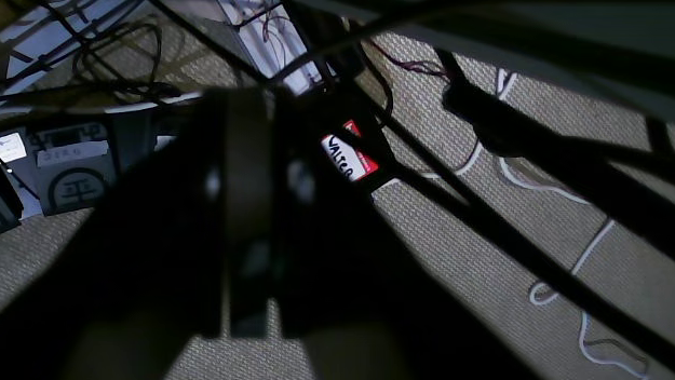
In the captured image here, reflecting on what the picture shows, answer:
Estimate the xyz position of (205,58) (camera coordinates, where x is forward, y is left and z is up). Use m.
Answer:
(0.648, 0.151, 0.150)

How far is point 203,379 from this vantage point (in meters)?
0.88

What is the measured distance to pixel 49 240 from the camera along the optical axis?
2.152ft

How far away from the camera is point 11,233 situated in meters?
0.64

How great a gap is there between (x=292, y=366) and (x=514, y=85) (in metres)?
0.53

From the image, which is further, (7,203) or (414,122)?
(414,122)

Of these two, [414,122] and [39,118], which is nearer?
[39,118]

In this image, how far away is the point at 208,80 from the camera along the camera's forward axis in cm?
66.3

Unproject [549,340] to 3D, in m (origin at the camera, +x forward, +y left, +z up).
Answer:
(1.109, -0.360, -0.261)

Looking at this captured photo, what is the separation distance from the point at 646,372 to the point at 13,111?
120.8 centimetres

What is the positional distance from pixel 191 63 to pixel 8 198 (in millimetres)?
254

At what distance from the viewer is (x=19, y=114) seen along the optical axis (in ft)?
1.95

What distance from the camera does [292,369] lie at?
3.032ft

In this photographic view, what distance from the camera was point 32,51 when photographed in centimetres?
53.2

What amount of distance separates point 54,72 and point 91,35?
0.07 m

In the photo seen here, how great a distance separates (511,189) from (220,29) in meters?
0.53

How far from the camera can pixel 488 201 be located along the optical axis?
3.082 feet

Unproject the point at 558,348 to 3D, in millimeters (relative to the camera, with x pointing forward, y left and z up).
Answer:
(1123, -381, -277)

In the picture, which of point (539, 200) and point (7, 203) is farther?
point (539, 200)

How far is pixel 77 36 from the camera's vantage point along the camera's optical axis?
0.55 m

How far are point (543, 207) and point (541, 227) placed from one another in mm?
35
